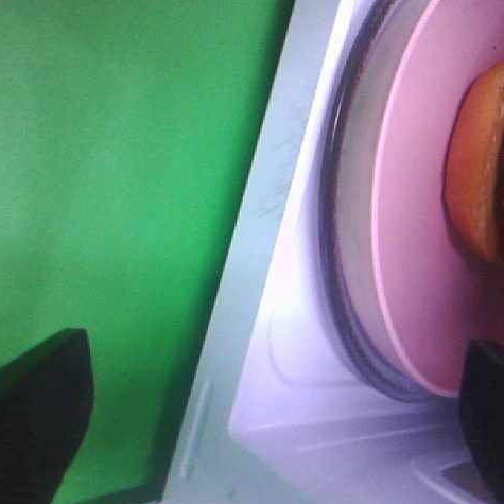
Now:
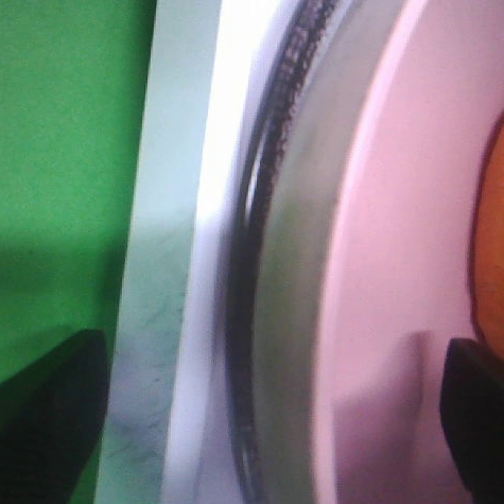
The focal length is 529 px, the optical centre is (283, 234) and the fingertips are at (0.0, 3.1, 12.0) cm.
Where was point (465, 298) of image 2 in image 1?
[440, 179]
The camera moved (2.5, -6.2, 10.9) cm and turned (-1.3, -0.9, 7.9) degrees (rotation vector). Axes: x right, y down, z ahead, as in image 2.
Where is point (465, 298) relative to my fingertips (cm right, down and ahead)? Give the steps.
In image 1: (440, 179)
Lens distortion: small
Without the rotation = (440, 179) rotated by (1.3, 0.9, -7.9) degrees = (440, 145)
Disparity in y = 145 - 298 = -153 px
Pixels from centre = 145 - 234 = -89 px
Depth = (focal length * move down - pixels from centre * move ahead) / disparity = (529 * (-6.2) - (-89) * 10.9) / (-153) = (-3279.8 - (-970.1)) / (-153) = -2309.7 / (-153) = 15.1 cm
Right of the camera = (x - centre x) * depth / focal length = (465 - 283) * 15.1 / 529 = 5.2 cm
Down from the camera = (y - centre y) * depth / focal length = (298 - 234) * 15.1 / 529 = 1.8 cm
From the fingertips = (right, down, depth) - fingertips = (5.2, 1.8, 15.1) - (0.0, 3.1, 12.0) = (5.2, -1.3, 3.1) cm
Between the fingers? no
